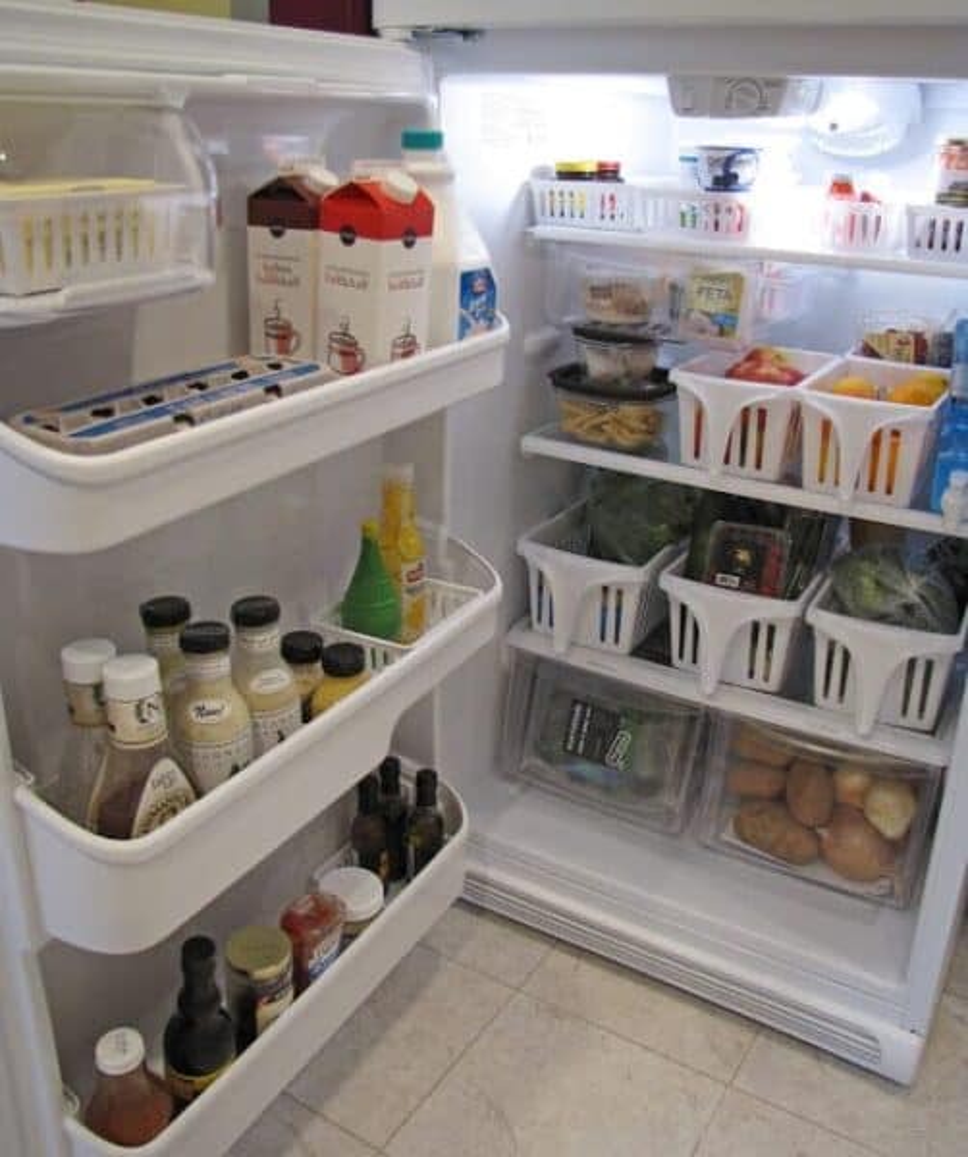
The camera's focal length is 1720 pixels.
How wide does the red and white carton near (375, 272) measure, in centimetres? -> 11.2 centimetres
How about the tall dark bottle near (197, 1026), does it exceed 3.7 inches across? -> No
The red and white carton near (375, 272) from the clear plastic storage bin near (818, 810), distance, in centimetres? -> 109.5 centimetres
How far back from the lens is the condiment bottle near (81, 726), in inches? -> 66.3 inches
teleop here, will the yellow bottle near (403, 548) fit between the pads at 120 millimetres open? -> Yes
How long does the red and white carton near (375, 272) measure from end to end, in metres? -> 0.204 metres
